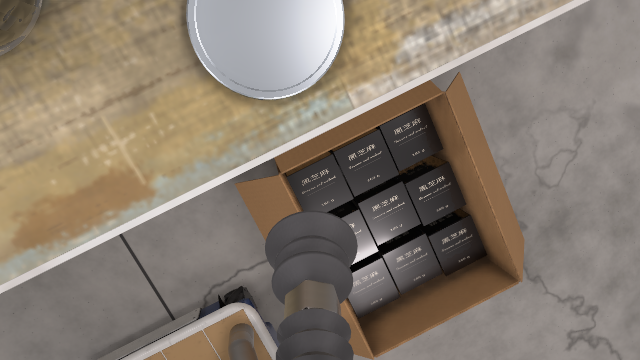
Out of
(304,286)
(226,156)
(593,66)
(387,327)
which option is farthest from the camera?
(593,66)

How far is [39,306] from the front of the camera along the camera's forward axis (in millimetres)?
1043

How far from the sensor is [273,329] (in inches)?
42.07

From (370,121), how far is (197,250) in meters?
0.54

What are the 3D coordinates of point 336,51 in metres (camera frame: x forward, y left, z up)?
(0.269, -0.010, 0.075)

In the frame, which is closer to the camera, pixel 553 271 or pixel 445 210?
pixel 445 210

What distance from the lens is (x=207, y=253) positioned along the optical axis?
3.522 feet

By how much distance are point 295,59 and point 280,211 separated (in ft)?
1.89

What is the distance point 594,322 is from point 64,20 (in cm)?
143.1

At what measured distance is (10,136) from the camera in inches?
10.43

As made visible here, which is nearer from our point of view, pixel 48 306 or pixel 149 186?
pixel 149 186

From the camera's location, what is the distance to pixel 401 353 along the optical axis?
1.20 m

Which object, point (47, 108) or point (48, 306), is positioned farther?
point (48, 306)

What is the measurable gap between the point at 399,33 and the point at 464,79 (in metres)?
0.86

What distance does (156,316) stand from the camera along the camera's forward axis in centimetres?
108.6

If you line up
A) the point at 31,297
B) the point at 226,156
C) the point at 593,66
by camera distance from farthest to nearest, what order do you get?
the point at 593,66 → the point at 31,297 → the point at 226,156

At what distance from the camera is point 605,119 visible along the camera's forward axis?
1148 mm

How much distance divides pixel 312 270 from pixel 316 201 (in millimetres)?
794

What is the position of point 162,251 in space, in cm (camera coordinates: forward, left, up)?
(105.8, 36.4, -16.5)

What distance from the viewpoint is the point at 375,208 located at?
0.92 meters

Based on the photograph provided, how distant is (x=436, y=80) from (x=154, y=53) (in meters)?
0.90

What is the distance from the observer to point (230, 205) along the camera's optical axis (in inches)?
41.70

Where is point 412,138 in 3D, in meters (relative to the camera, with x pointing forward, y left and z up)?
(0.903, -0.183, 0.082)
